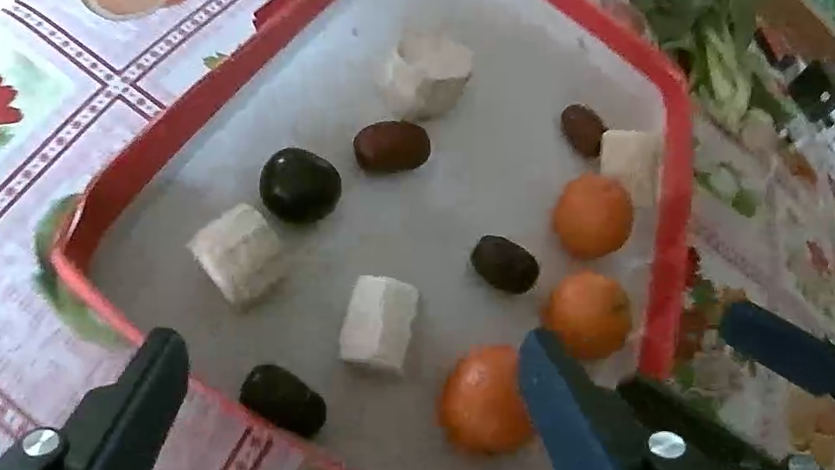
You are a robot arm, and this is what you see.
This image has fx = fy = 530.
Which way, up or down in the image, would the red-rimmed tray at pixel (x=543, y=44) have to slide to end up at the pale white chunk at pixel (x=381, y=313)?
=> down
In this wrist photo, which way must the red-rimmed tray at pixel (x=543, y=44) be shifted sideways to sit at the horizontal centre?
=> left
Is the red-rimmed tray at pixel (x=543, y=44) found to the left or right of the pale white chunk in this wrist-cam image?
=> right
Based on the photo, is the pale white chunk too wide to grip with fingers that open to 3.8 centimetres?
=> no
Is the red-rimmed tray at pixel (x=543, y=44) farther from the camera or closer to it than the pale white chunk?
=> farther
